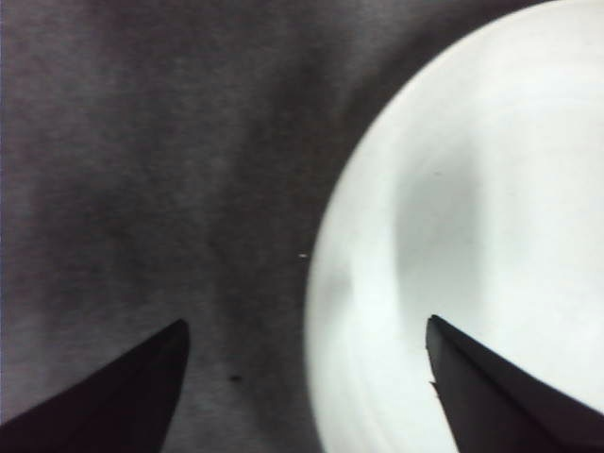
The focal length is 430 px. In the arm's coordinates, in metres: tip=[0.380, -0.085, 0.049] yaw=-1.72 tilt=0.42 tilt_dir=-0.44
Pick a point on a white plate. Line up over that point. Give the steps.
White plate: pixel (464, 217)
Going straight down, the gripper lands at: (309, 325)
Offset right in the image ≈ 0.060 m
Offset up in the image ≈ 0.033 m
Image right, in the arm's axes = (cos(yaw), sin(yaw)) = (cos(-1.72), sin(-1.72)) = (-0.149, -0.989)
Image up, in the arm's axes = (-sin(yaw), cos(yaw)) = (0.989, -0.149)
Move = offset right × image right + offset up × image up = 0.060 × (-0.149, -0.989) + 0.033 × (0.989, -0.149) = (0.024, -0.064) m
Target = tip + move = (0.380, -0.085) + (0.024, -0.064) = (0.404, -0.149) m
Distance to move = √(0.024² + (-0.064)²) = 0.068 m
Lined up before moving (within 0.02 m)? 0.068 ≥ 0.02, so no
